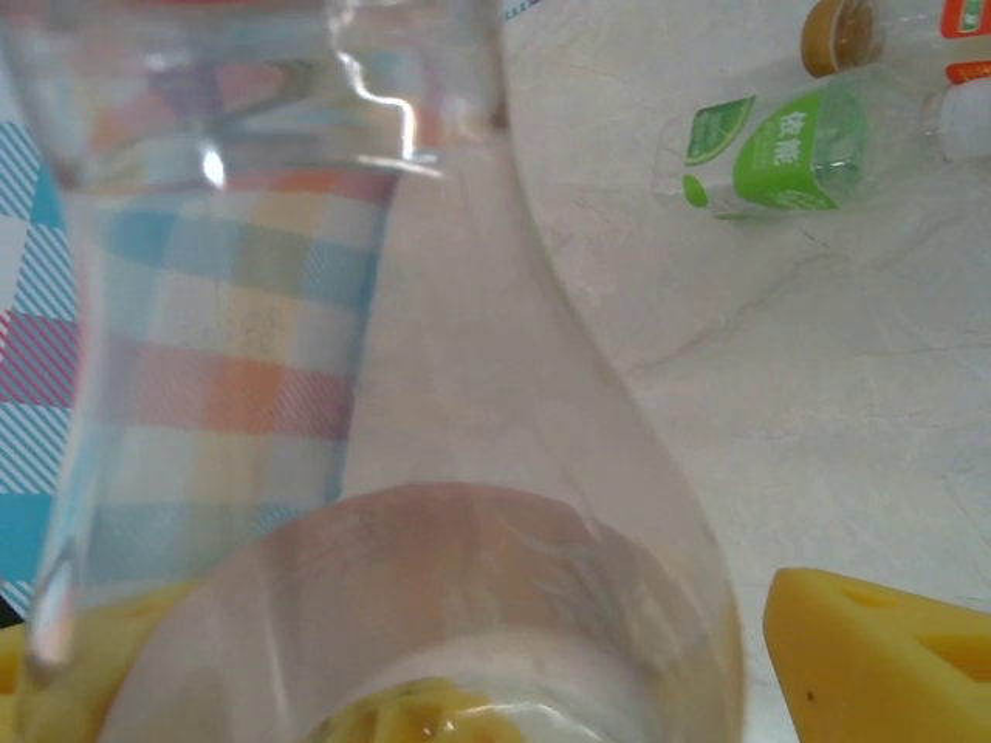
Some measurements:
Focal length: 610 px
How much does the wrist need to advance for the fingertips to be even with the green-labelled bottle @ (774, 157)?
about 25.3 cm
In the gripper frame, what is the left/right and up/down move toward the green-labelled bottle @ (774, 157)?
14.1 cm to the right and 3.6 cm up
